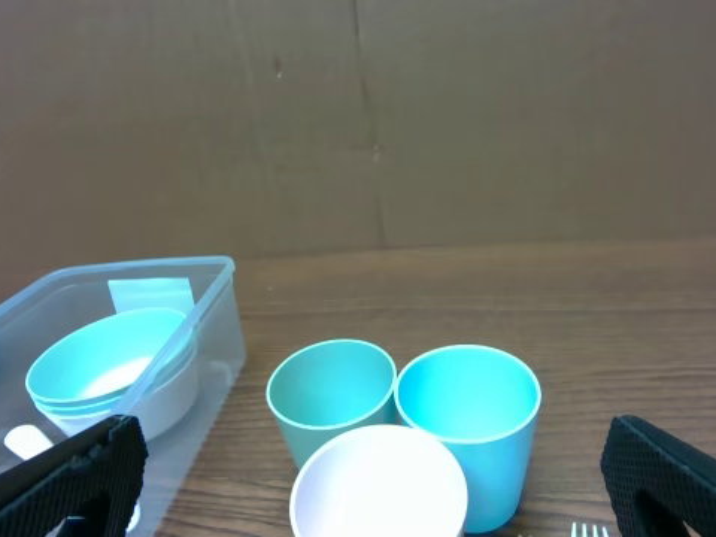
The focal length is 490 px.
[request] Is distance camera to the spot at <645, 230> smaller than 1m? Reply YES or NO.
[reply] YES
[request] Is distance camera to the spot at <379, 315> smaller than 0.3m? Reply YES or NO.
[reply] NO
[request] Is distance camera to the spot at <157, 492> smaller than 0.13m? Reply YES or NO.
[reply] NO
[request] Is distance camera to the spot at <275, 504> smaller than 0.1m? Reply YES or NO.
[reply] NO
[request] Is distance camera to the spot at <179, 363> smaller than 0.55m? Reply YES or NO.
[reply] YES
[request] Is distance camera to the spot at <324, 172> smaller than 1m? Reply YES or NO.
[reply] YES
